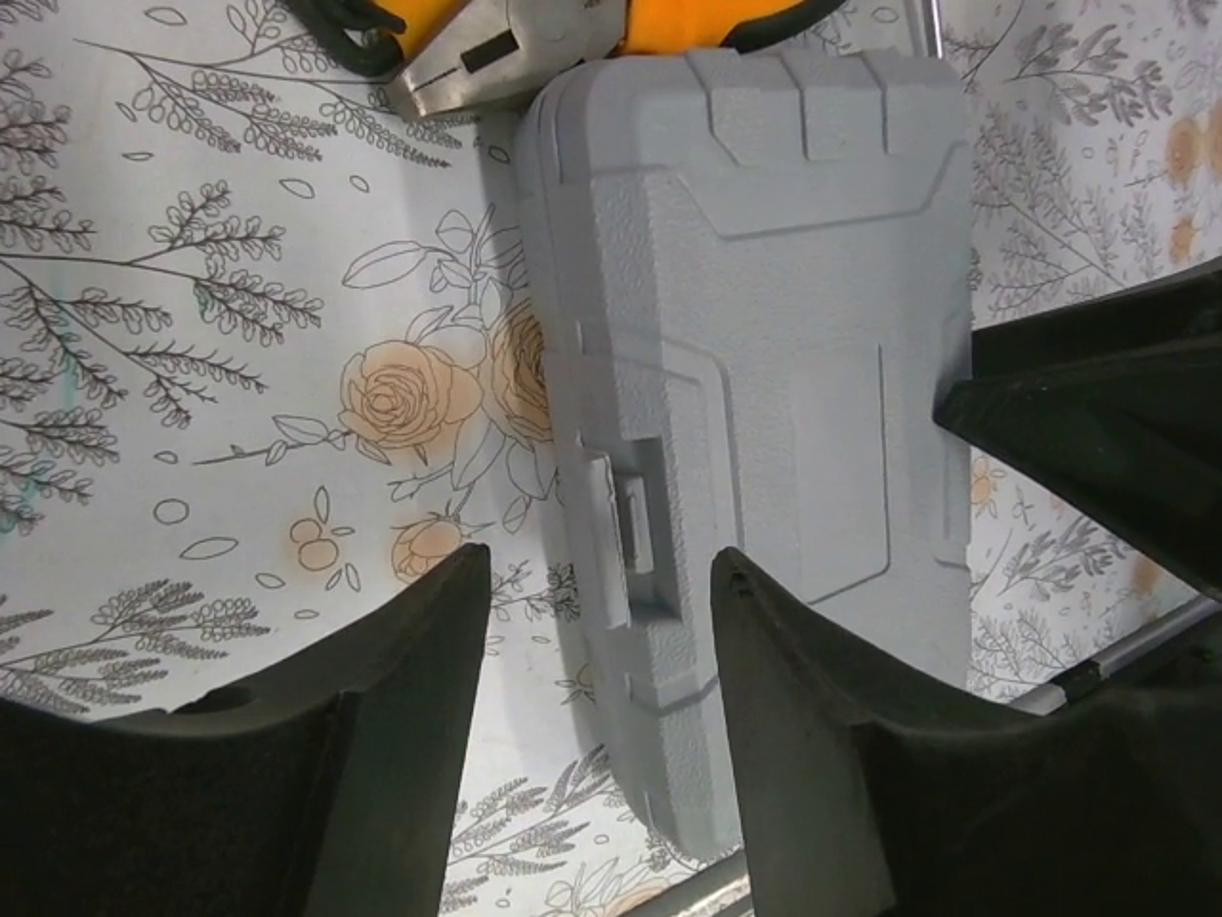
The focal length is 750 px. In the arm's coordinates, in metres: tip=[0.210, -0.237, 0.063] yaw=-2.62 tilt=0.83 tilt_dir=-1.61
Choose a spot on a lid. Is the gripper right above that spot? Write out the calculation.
Lid: at (783, 344)
Spot straight below the gripper: (496, 505)
Offset right in the image ~ 0.052 m
Offset up in the image ~ 0.042 m
Image right, in the arm's axes = (cos(yaw), sin(yaw)) = (cos(-2.62), sin(-2.62)) = (-0.867, -0.498)
Image up, in the arm's axes = (-sin(yaw), cos(yaw)) = (0.498, -0.867)
Move = offset right * image right + offset up * image up = 0.052 * (-0.867, -0.498) + 0.042 * (0.498, -0.867) = (-0.024, -0.062) m
Target = tip + move = (0.210, -0.237) + (-0.024, -0.062) = (0.186, -0.299) m
Length of the move = sqrt((-0.024)**2 + (-0.062)**2) = 0.066 m
Lined up (within 0.02 m)? 0.066 >= 0.02, so no
